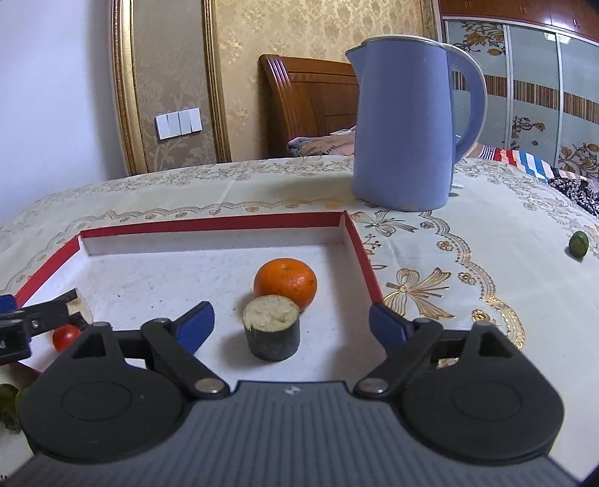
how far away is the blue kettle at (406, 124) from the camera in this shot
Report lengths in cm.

30.7

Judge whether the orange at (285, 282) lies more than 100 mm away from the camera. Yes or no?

yes

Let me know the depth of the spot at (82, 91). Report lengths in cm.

67.5

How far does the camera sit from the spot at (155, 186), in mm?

519

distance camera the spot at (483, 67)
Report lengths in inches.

88.4

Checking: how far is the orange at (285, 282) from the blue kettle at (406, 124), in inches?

10.1

